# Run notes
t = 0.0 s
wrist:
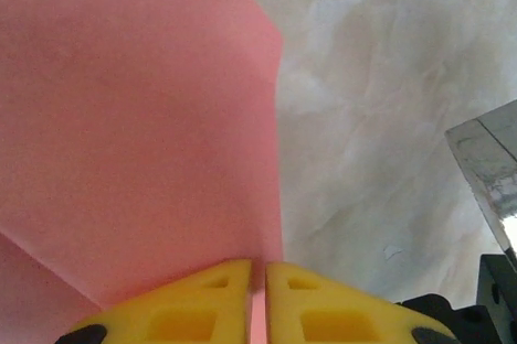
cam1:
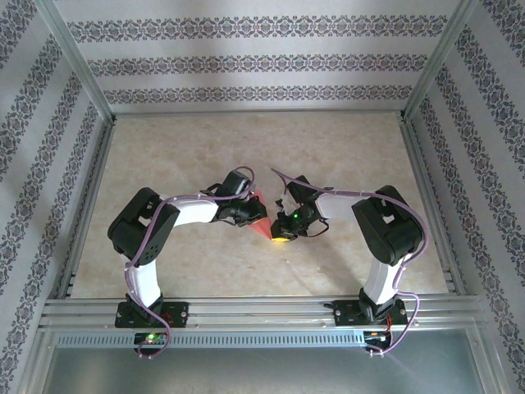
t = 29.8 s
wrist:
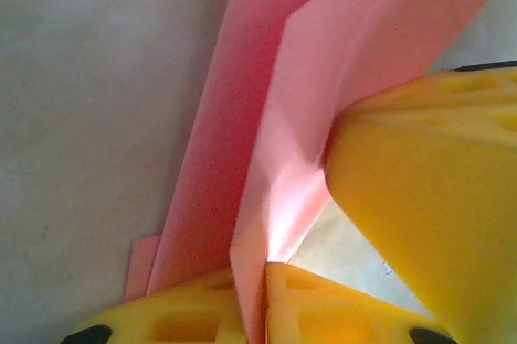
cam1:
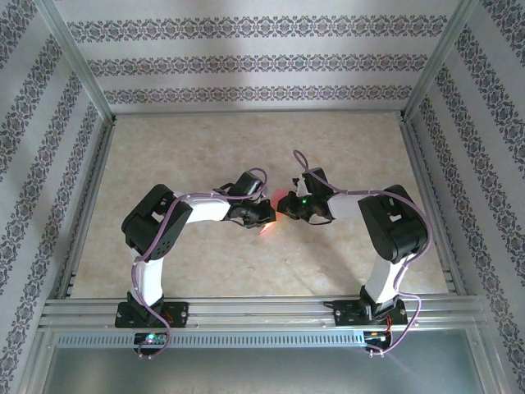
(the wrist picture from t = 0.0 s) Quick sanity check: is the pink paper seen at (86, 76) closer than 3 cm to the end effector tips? no
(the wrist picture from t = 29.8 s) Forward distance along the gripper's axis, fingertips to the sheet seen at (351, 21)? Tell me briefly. Around 0.9 cm to go.
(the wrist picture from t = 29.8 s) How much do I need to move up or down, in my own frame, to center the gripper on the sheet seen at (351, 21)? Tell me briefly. Go 5.4 cm up.
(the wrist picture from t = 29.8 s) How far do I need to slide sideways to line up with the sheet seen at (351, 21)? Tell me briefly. 1.6 cm right.
